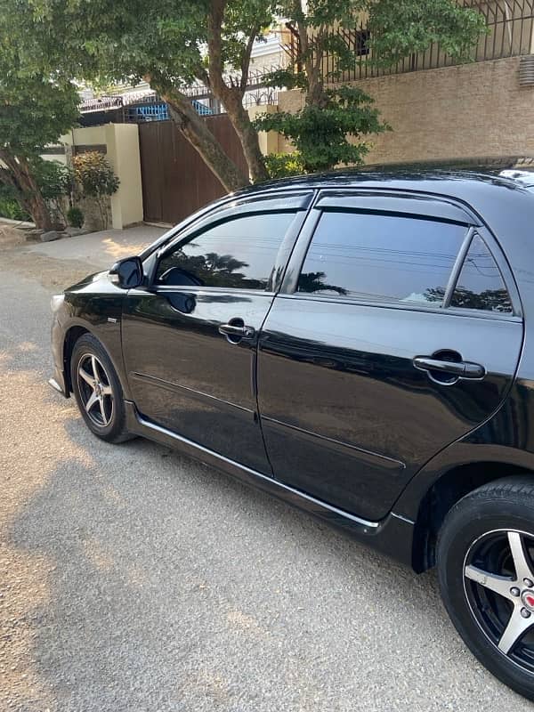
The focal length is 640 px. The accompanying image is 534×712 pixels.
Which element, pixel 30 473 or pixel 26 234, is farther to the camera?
pixel 26 234

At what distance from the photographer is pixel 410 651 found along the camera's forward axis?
2.47 metres

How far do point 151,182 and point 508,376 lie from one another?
15.1 metres

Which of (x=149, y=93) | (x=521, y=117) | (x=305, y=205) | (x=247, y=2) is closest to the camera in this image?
(x=305, y=205)

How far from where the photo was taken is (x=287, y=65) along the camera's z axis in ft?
35.3

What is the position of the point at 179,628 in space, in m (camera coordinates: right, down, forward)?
(-0.36, 1.13, 2.63)

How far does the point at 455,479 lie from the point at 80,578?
5.80ft

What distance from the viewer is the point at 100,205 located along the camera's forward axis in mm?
16688

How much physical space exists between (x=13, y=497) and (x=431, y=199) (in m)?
2.80

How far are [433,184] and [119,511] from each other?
7.72 feet

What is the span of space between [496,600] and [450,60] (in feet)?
30.9

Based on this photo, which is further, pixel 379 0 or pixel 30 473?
pixel 379 0

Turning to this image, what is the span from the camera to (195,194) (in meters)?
14.6

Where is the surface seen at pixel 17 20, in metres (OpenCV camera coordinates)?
(-2.83, -3.79, 7.20)

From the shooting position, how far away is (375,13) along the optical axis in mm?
7613

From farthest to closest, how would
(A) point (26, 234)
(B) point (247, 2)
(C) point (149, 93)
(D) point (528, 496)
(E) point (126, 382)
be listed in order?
(C) point (149, 93) > (A) point (26, 234) > (B) point (247, 2) > (E) point (126, 382) > (D) point (528, 496)

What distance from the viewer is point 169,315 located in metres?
3.45

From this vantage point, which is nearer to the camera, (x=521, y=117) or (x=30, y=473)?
(x=30, y=473)

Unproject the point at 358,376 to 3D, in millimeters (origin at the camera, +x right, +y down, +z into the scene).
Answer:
(361, 79, 2518)

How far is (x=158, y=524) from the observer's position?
337cm

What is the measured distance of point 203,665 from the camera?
2.43 meters

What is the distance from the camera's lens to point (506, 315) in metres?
2.15

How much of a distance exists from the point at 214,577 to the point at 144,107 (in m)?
16.1
